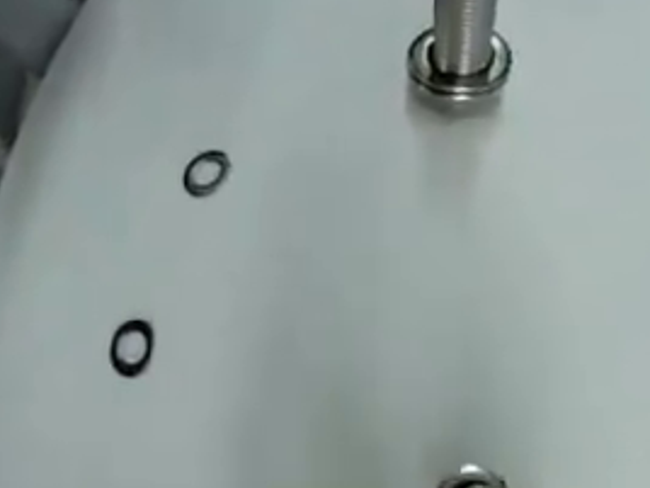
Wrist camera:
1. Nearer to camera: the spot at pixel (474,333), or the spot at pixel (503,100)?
Looking at the spot at pixel (474,333) and the spot at pixel (503,100), the camera sits closer to the spot at pixel (474,333).
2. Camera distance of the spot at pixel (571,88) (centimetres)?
The spot at pixel (571,88) lies at roughly 17.3 centimeters from the camera.
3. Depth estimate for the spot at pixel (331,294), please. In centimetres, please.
Measured from the camera, the spot at pixel (331,294) is 15.4 centimeters away.
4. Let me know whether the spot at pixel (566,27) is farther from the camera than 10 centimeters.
Yes.
